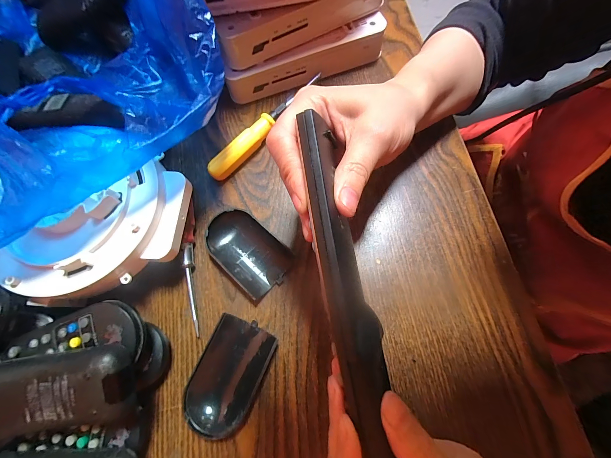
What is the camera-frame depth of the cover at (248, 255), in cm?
23.7
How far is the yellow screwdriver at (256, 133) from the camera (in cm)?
27.4
